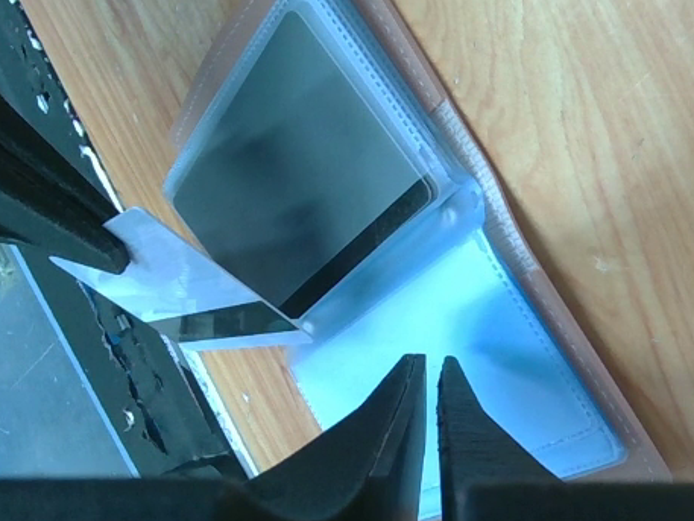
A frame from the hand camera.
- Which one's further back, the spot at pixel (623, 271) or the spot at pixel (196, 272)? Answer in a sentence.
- Looking at the spot at pixel (623, 271) and the spot at pixel (196, 272), the one further back is the spot at pixel (196, 272).
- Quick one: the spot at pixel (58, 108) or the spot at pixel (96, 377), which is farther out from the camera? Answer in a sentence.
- Between the spot at pixel (58, 108) and the spot at pixel (96, 377), the one that lies farther from the camera is the spot at pixel (96, 377).
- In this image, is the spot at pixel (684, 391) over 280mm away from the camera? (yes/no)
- No.
